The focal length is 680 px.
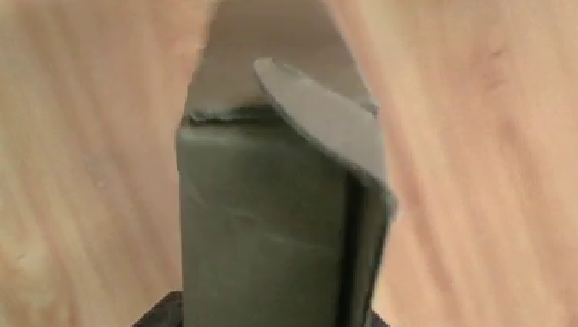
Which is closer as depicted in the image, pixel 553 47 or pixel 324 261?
pixel 324 261

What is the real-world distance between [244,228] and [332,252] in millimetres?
13

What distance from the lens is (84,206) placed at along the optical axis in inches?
9.37

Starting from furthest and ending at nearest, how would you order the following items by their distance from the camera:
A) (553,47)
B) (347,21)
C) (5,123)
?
1. (553,47)
2. (347,21)
3. (5,123)

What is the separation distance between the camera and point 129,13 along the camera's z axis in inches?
10.18

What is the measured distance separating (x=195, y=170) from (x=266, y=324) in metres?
0.026

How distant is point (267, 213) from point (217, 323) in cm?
2.0

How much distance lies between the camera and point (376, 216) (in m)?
0.090

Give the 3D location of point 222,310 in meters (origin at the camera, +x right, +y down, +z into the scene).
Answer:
(-0.010, 0.022, 0.098)

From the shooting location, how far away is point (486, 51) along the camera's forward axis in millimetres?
393

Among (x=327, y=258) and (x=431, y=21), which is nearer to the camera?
(x=327, y=258)

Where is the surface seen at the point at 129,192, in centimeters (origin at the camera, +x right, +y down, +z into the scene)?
(-6.0, 1.1, 24.9)

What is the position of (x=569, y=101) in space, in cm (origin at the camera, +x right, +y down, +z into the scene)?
(17.9, -3.9, 44.3)

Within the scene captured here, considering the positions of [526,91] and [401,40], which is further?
[526,91]

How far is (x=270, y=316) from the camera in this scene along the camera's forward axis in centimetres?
9.8

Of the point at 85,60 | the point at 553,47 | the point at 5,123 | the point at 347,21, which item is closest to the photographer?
the point at 5,123

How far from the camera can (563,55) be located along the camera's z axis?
0.442 m

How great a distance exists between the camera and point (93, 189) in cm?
24.1

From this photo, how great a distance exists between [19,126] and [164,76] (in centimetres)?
6.0

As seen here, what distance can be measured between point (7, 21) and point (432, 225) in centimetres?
22.3

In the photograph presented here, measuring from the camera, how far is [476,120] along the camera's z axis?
1.250 ft

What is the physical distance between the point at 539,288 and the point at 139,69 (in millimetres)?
275

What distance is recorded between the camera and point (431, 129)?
1.170 feet
